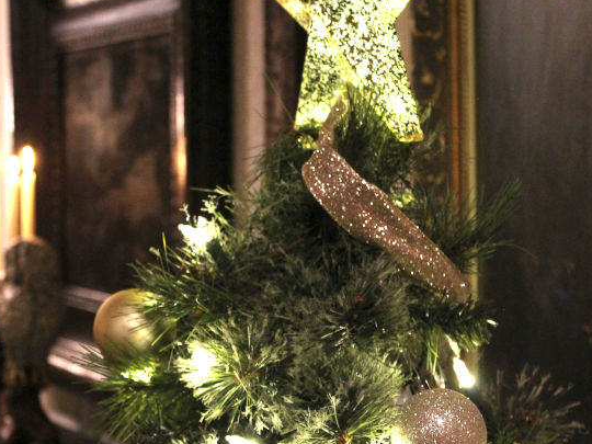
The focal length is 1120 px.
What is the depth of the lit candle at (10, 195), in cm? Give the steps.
Opposite edges: (12, 155), (10, 244)
True size ≈ 13.1 cm
Apparent size = √((12 - 10)² + (244 - 155)²) = 89 px
Depth = focal length × true size / apparent size = 1120 × 13.1 / 89 = 164.9 cm
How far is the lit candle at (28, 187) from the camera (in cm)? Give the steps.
Opposite edges: (27, 145), (27, 240)
True size ≈ 13.6 cm
Apparent size = 240 - 145 = 95 px
Depth = focal length × true size / apparent size = 1120 × 13.6 / 95 = 160.3 cm
